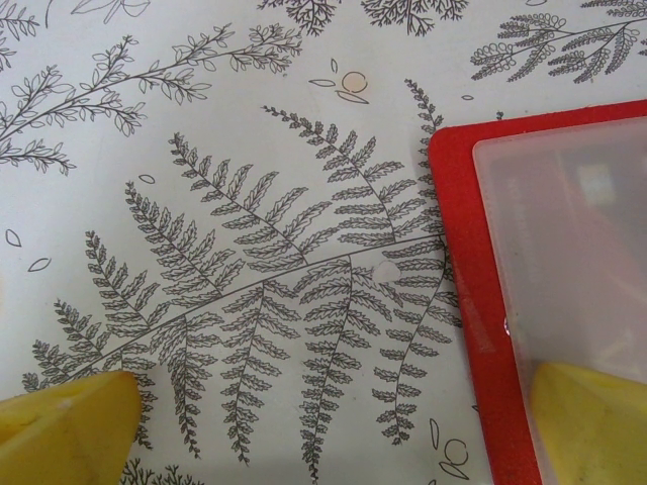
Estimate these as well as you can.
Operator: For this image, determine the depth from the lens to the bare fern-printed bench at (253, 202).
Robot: about 0.112 metres
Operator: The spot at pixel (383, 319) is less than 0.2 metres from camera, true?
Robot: yes
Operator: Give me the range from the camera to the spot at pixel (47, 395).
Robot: about 0.078 metres
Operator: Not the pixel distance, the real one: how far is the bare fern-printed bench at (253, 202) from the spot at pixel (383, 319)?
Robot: about 0.049 metres
